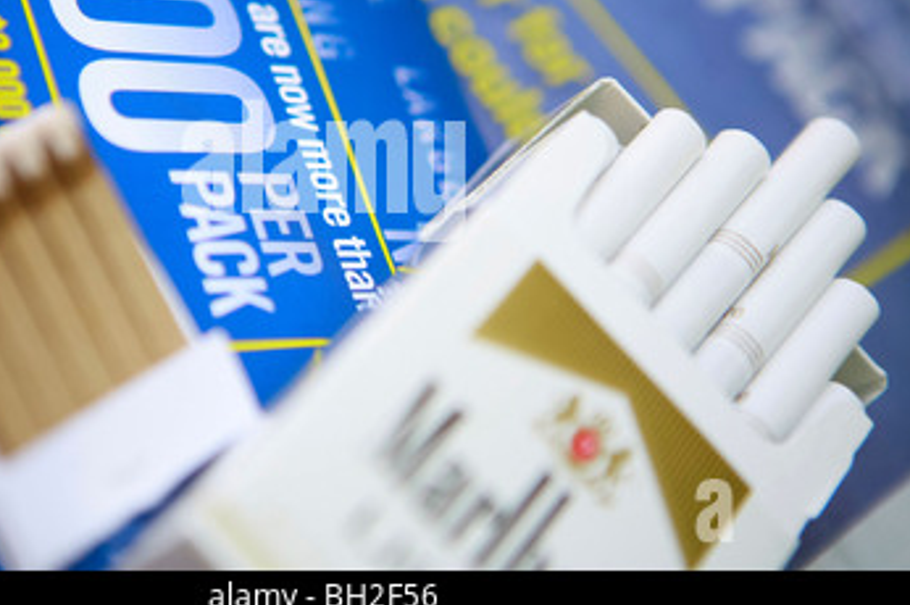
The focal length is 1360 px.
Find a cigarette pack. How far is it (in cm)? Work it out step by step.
Pixel: (527, 414)
Edges: (132, 551), (858, 351)
Size in pixels = sqrt((858 - 132)**2 + (551 - 351)**2) = 753 px
Actual size ~ 8.6 cm
Depth = focal length * actual size / size in pixels = 1360 * 8.6 / 753 = 15.5 cm
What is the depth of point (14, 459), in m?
0.141
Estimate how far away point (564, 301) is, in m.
0.160
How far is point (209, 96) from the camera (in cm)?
20.9
